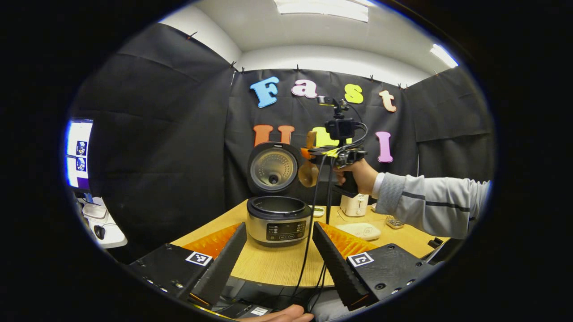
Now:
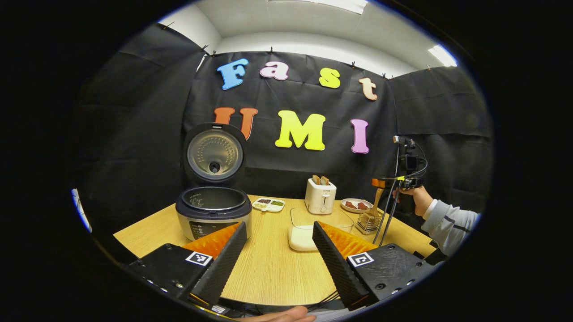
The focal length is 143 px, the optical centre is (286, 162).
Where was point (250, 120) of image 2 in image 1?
[288, 137]
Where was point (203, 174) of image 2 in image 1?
[263, 186]
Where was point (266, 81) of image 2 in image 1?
[298, 99]
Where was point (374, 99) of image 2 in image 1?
[393, 111]
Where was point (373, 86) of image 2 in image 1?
[391, 97]
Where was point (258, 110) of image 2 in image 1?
[294, 127]
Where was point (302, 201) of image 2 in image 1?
[338, 207]
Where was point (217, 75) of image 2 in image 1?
[251, 93]
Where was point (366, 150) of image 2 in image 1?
[390, 159]
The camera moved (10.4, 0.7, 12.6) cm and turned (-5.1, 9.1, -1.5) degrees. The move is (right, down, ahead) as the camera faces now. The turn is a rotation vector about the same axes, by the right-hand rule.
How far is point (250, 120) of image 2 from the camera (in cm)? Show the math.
In image 1: (288, 137)
Lens distortion: too large to triangulate
Estimated depth ≈ 93.1 cm
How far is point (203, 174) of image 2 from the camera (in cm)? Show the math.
In image 1: (263, 186)
Lens distortion: too large to triangulate
Estimated depth ≈ 45.1 cm
